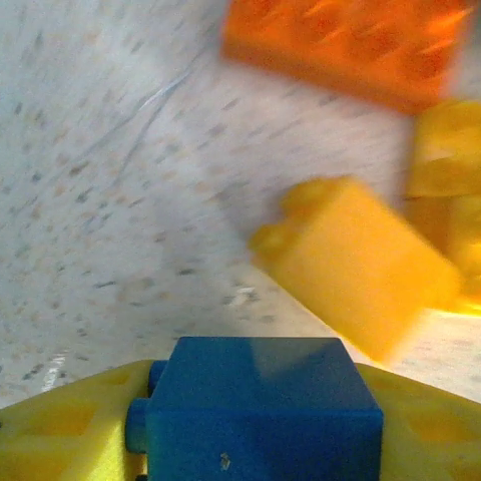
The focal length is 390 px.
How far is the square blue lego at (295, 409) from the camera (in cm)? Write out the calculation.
True size ~ 3.9 cm
Opposite edges: (145, 409), (379, 409)
Size in the image = 379 - 145 = 234 px
Distance = focal length * true size / size in the image = 390 * 3.9 / 234 = 6.5 cm
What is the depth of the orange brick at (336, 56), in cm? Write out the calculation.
True size ~ 6.3 cm
Opposite edges: (227, 56), (455, 56)
Size in the image = 455 - 227 = 228 px
Distance = focal length * true size / size in the image = 390 * 6.3 / 228 = 10.8 cm
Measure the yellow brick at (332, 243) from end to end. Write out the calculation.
True size ~ 5.0 cm
Opposite edges: (283, 200), (417, 318)
Size in the image = sqrt((417 - 283)**2 + (318 - 200)**2) = 179 px
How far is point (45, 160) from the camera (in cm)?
11.4
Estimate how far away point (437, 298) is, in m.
0.096
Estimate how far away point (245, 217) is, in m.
0.122
